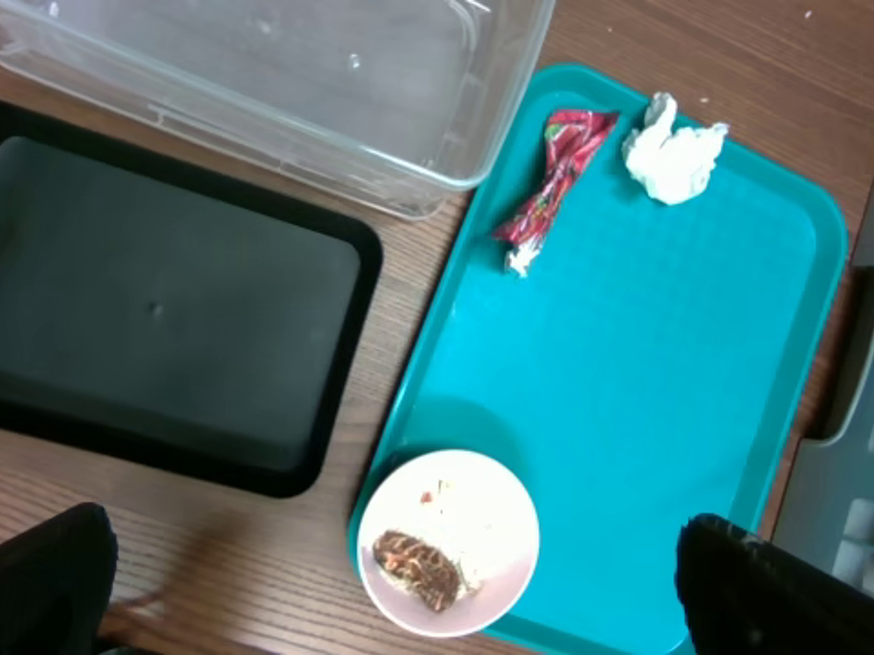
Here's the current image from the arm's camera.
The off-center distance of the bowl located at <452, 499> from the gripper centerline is 4 cm right.
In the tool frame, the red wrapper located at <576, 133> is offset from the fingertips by 13 cm right, 1 cm up and 37 cm forward.
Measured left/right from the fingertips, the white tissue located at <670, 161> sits 20 cm right.
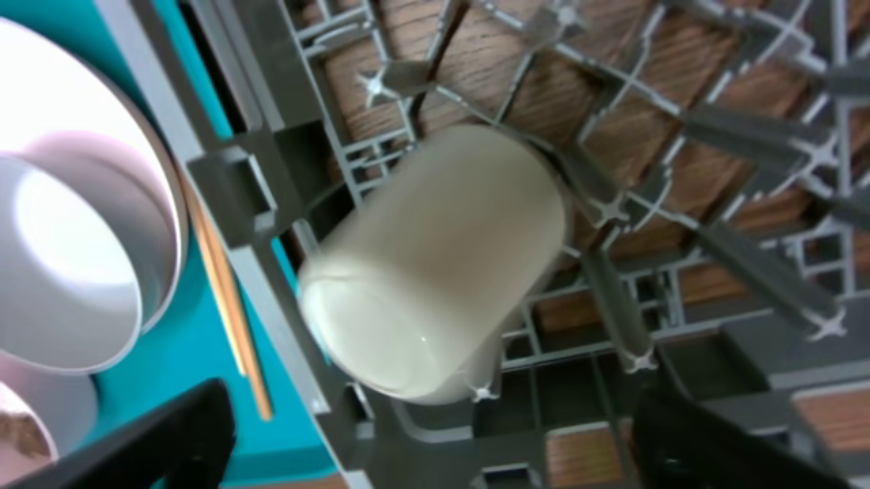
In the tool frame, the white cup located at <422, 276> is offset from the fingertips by 0 cm left, 1 cm up and 3 cm forward.
